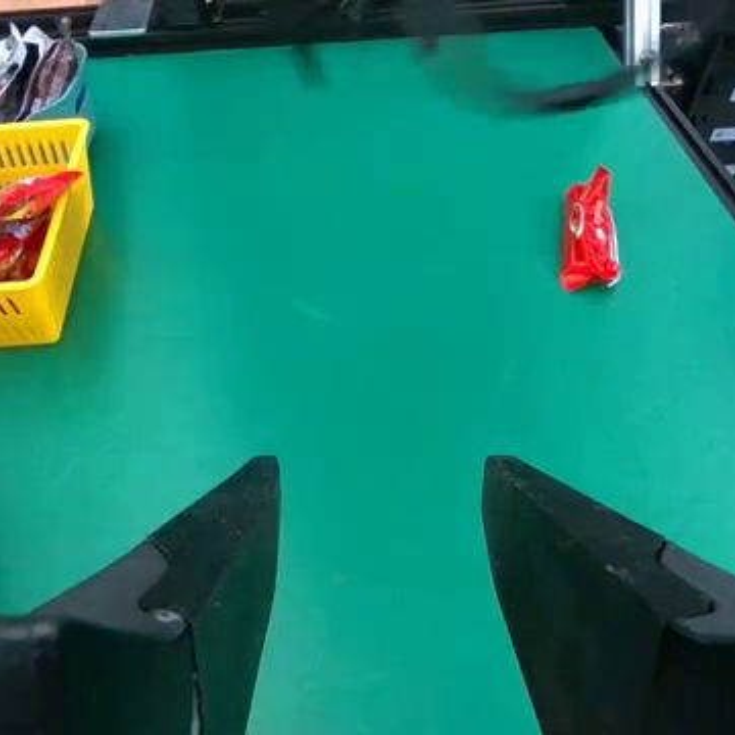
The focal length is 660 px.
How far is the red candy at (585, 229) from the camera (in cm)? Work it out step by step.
Physical size ≈ 2.7 cm
Endpoints: (564, 232), (613, 226)
Apparent size = √((613 - 564)² + (232 - 226)²) = 49 px
Depth = focal length · physical size / apparent size = 660 · 2.7 / 49 = 36.4 cm
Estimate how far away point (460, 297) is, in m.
0.373
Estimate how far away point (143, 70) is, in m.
0.563
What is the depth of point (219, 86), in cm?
53.9
